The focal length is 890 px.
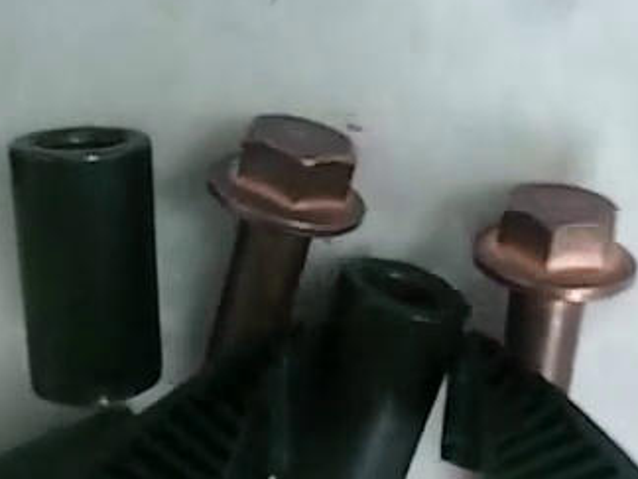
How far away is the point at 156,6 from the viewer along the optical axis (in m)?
0.112

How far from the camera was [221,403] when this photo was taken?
110mm

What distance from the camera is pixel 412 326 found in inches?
4.30

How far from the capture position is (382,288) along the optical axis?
117 mm

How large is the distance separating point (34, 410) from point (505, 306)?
0.234 ft

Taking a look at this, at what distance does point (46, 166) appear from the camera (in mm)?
106

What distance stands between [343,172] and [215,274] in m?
0.029

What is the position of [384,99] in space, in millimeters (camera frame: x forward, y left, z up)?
(113, -8, 18)

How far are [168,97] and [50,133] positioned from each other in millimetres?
16

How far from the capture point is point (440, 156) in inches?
4.54

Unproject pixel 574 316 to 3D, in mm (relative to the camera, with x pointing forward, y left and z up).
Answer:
(110, -32, -10)

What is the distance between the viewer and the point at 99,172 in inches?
4.21

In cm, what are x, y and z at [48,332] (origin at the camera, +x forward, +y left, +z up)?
(11.5, 3.4, -1.2)

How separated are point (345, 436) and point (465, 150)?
4.1 cm

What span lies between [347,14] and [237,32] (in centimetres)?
1.4

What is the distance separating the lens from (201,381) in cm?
11.4

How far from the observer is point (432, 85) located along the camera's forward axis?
0.112 m
